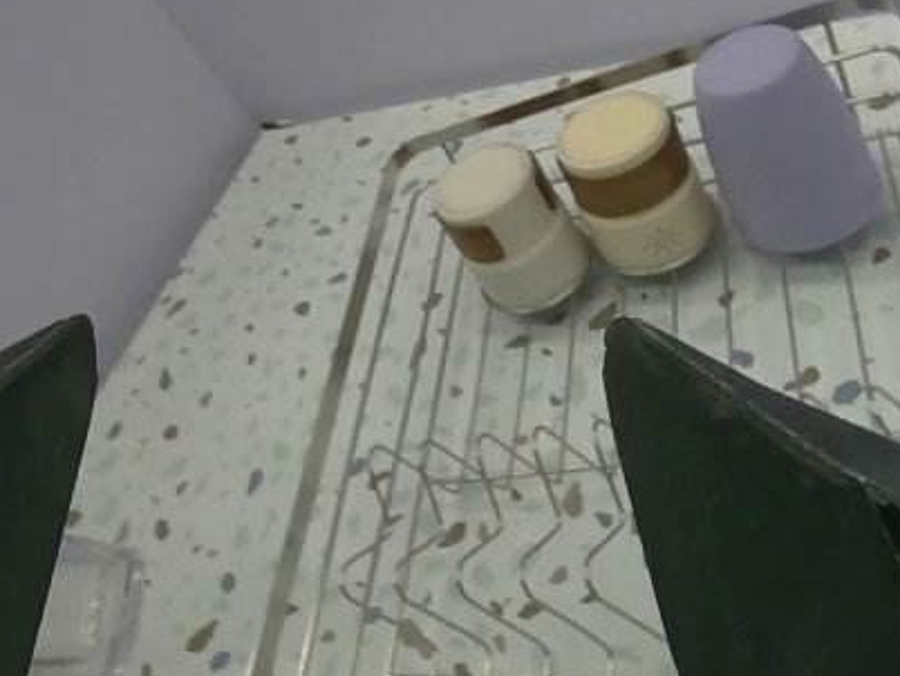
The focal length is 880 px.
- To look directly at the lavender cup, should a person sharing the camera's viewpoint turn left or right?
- Right
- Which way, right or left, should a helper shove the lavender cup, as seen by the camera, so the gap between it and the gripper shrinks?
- Left
